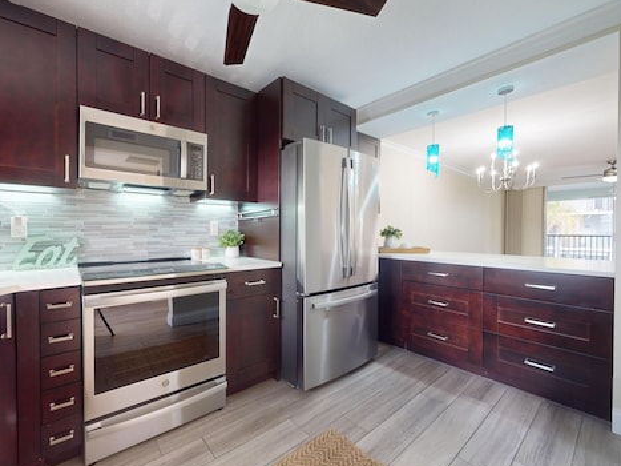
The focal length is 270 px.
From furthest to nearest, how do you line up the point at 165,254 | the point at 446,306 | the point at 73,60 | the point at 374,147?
the point at 374,147, the point at 446,306, the point at 165,254, the point at 73,60

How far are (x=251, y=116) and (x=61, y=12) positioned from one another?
4.43ft

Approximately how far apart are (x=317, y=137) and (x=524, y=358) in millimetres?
2303

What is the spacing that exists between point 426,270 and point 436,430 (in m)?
1.30

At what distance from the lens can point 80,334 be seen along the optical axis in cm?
121

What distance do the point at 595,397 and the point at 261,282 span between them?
87.7 inches

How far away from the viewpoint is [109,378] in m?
1.30

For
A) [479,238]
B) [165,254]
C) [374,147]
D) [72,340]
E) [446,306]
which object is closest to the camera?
[72,340]

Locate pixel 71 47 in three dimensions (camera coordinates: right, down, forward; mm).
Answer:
(-1417, -1093, 1394)

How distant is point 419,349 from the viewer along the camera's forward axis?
9.24 ft

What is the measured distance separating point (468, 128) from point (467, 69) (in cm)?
165

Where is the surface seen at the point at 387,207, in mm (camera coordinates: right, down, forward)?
(1020, -370, 4186)

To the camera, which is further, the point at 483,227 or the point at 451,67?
the point at 483,227

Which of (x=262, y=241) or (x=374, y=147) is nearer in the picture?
(x=262, y=241)

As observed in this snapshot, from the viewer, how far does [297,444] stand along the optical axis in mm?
1535

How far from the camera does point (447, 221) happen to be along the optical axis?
5.86 metres

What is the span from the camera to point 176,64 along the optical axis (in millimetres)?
1830

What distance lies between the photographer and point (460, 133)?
4.01 metres

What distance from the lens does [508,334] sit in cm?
236

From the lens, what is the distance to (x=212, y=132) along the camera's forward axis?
81.0 inches

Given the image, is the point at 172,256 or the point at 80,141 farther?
the point at 172,256

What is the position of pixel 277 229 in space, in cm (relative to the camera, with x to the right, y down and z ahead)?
(-31, -3, 222)

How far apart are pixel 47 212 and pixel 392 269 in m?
2.93
